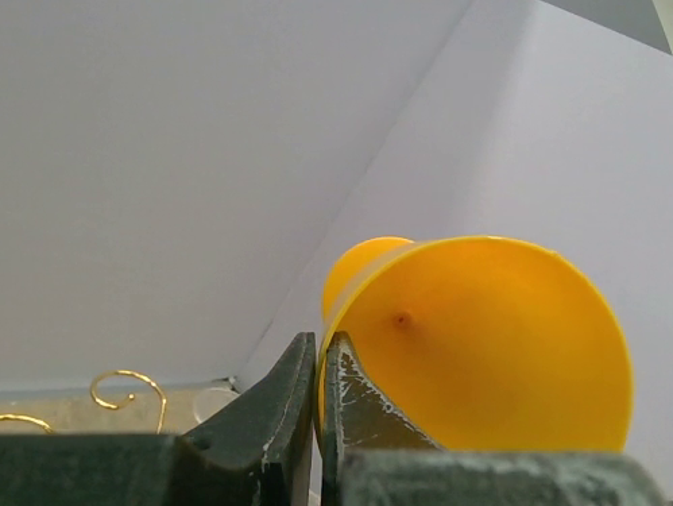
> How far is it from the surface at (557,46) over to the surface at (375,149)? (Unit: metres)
Around 0.354 metres.
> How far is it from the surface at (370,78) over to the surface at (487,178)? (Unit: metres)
Around 0.259 metres.
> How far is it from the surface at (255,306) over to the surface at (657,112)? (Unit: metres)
Around 0.763 metres.
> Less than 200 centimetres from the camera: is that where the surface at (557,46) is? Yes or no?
yes
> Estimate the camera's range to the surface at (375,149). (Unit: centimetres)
The camera is 99.6 centimetres from the surface at (375,149).
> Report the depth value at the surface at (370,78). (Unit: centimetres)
It's roughly 88.5 centimetres from the lens.
